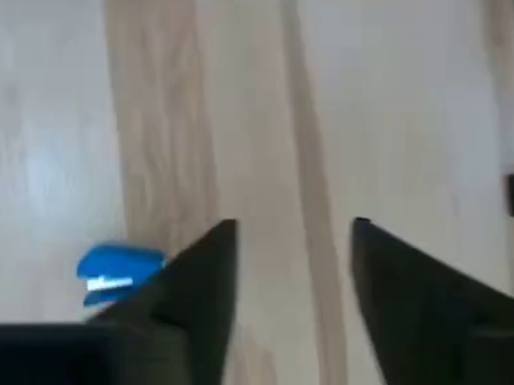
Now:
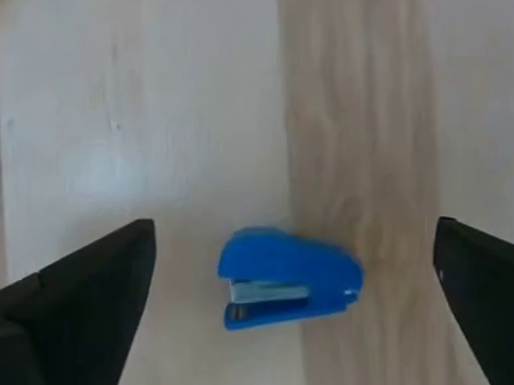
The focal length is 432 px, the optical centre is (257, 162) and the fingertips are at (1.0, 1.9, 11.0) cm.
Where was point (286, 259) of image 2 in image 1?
[118, 261]
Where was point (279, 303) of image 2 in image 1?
[115, 289]
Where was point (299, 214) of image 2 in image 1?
[131, 231]
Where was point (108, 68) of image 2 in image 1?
[3, 149]
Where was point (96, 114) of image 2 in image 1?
out of view
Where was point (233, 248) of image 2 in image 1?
[87, 258]
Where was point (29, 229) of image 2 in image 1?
out of view
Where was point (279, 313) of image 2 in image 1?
[115, 294]
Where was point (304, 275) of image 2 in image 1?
[128, 270]
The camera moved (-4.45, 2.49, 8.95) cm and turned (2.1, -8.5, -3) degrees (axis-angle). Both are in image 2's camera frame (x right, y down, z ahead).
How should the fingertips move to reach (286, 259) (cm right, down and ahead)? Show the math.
In image 1: (118, 261)
Lens distortion: small
With the camera's turn undone = (118, 261) rotated by (-2.1, 8.5, 3) degrees = (180, 268)
Shift in x = 180 - 286 = -106 px
Pixels from centre = 180 - 257 = -77 px
Depth = (focal length · move right - pixels from centre · move ahead) / shift = (432 · (-4.45) - (-77) · 8.95) / (-106) = (-1922.4 - (-689.15)) / (-106) = -1233.25 / (-106) = 11.6 cm
Right of the camera = (x - centre x) · depth / focal length = (286 - 257) · 11.6 / 432 = 0.8 cm
Down from the camera = (y - centre y) · depth / focal length = (259 - 162) · 11.6 / 432 = 2.6 cm
Offset = (right, down, depth) - fingertips = (0.8, 2.6, 11.6) - (1.0, 1.9, 11.0) = (-0.2, 0.7, 0.6) cm
Between the fingers? yes
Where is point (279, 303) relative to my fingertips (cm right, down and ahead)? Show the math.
In image 1: (115, 289)
Lens distortion: small
With the camera's turn undone = (115, 289) rotated by (-2.1, 8.5, 3) degrees = (175, 295)
Shift in x = 175 - 279 = -104 px
Pixels from centre = 175 - 257 = -82 px
Depth = (focal length · move right - pixels from centre · move ahead) / shift = (432 · (-4.45) - (-82) · 8.95) / (-104) = (-1922.4 - (-733.9)) / (-104) = -1188.5 / (-104) = 11.4 cm
Right of the camera = (x - centre x) · depth / focal length = (279 - 257) · 11.4 / 432 = 0.6 cm
Down from the camera = (y - centre y) · depth / focal length = (303 - 162) · 11.4 / 432 = 3.7 cm
Offset = (right, down, depth) - fingertips = (0.6, 3.7, 11.4) - (1.0, 1.9, 11.0) = (-0.4, 1.8, 0.4) cm
Between the fingers? no
